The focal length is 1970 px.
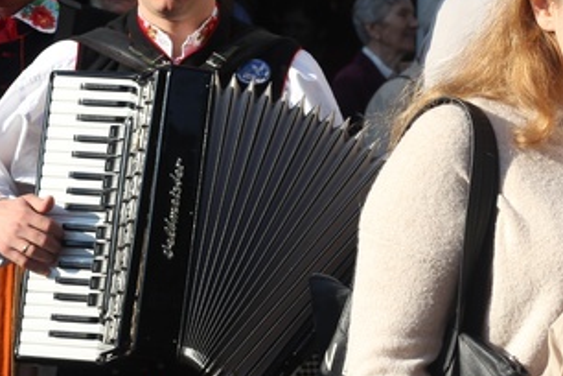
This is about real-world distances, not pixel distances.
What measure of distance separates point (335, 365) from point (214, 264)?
2.87 ft

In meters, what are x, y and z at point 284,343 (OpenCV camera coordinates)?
(0.01, 0.32, 4.13)

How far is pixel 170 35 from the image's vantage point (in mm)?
4540

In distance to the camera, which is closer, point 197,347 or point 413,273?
point 413,273

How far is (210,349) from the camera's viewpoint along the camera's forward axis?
4069 millimetres

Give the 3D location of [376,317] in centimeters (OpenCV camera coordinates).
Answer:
(14, 19, 299)

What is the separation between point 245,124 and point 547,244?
3.97 ft

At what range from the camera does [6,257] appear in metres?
4.26

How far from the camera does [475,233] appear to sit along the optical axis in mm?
2970

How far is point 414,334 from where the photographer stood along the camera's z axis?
2975 mm

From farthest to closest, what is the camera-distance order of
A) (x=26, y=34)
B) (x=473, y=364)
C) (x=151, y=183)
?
(x=26, y=34) → (x=151, y=183) → (x=473, y=364)

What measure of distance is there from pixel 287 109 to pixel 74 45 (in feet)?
2.30

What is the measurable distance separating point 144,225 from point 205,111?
265mm

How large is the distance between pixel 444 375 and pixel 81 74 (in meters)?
1.41

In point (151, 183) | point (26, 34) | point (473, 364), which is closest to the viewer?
point (473, 364)

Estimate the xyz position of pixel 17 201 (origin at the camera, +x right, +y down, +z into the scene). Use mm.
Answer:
(-553, 29, 4124)

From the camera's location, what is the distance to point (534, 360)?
9.66ft

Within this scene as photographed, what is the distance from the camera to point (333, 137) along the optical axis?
13.5 feet

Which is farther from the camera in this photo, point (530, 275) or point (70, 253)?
point (70, 253)

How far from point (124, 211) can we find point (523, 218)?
126cm

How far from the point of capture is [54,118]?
4.11 metres

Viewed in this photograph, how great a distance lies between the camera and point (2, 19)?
5529 mm

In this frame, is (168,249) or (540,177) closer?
(540,177)
